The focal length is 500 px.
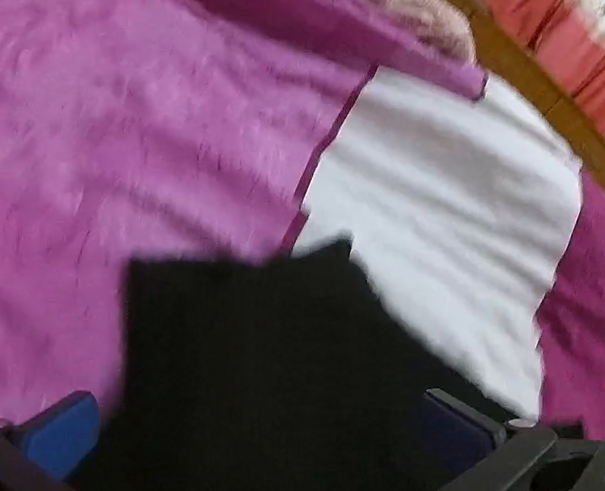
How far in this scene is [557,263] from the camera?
0.537 metres

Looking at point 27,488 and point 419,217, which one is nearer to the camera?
point 27,488

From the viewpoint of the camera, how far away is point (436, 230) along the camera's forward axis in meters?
0.504

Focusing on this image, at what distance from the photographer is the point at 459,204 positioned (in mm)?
534

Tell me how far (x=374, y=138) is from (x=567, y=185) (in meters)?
0.253

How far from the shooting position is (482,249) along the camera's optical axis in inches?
20.55

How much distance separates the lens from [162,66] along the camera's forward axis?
1.307 feet

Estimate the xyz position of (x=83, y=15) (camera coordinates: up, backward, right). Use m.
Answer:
(0.202, -0.371, -0.183)

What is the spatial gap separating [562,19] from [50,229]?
2.658 meters

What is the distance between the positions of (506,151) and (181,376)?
0.476 metres

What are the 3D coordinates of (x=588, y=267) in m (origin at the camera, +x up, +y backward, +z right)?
(-0.022, -0.541, 0.350)

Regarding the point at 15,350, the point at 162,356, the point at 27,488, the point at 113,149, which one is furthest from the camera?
the point at 113,149

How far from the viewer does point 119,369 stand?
20.9cm

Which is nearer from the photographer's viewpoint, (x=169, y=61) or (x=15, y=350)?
(x=15, y=350)

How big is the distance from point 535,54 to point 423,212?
2243 millimetres

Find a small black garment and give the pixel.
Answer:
(251, 371)

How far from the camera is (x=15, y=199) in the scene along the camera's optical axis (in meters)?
0.232

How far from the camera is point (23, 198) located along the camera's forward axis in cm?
23.6
